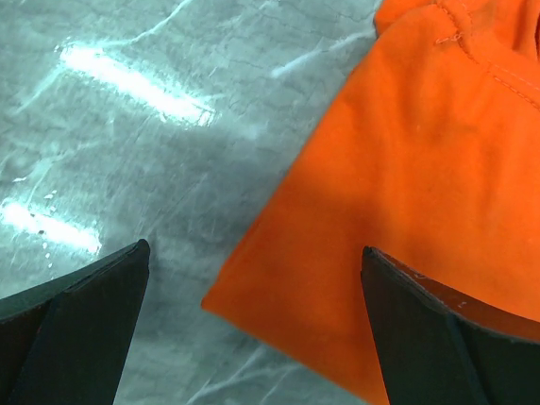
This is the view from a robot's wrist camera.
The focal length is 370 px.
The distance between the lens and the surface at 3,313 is 77 mm.
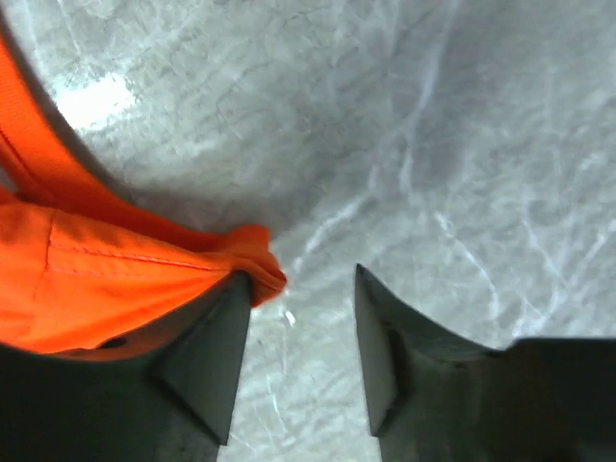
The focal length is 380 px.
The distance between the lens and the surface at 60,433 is 45 mm.
